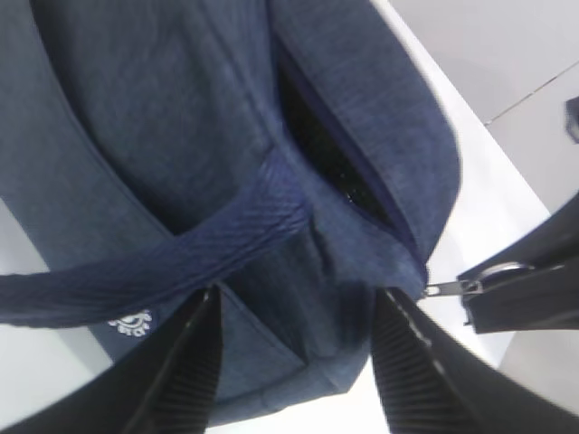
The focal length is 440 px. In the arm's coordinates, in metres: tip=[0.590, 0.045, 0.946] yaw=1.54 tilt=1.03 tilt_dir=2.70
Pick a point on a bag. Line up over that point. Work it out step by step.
Bag: pixel (272, 169)
Spot straight below the gripper: (114, 397)
Error right in the picture ≈ -0.016 m, after correcting for the viewing angle (in raw pixels, the point is right of the landing spot)
Error up in the picture ≈ 0.038 m
Picture right, in the arm's axes = (cos(yaw), sin(yaw)) = (cos(1.54), sin(1.54)) = (0.031, 1.000)
Picture up, in the arm's axes = (-sin(yaw), cos(yaw)) = (-1.000, 0.031)
Move = error right × picture right + error up × picture up = -0.016 × (0.031, 1.000) + 0.038 × (-1.000, 0.031) = (-0.038, -0.015) m
Target = tip + move = (0.590, 0.045) + (-0.038, -0.015) = (0.552, 0.030) m
Distance to move = √((-0.038)² + (-0.015)²) = 0.041 m
Already lined up (within 0.02 m)? 0.041 ≥ 0.02, so no
